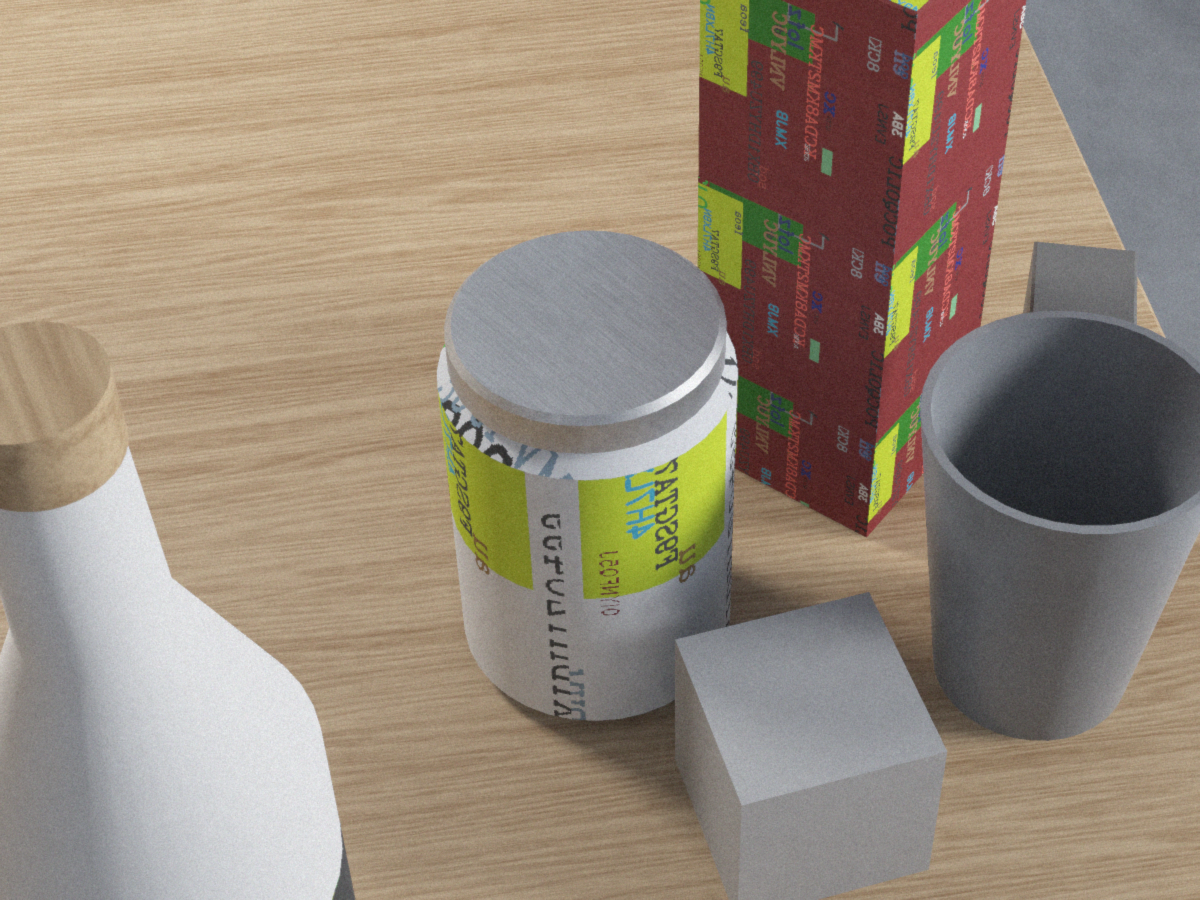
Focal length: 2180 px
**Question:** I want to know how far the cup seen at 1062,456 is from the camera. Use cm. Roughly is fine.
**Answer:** 68

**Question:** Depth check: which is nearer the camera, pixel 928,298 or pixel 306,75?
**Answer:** pixel 928,298

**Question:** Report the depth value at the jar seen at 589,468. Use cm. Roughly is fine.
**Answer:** 60

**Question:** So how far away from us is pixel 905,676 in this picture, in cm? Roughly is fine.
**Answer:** 63

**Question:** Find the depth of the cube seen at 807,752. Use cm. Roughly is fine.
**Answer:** 61

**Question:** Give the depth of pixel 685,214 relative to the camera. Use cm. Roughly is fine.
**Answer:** 86

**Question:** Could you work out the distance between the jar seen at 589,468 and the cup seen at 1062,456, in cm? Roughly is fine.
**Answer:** 17

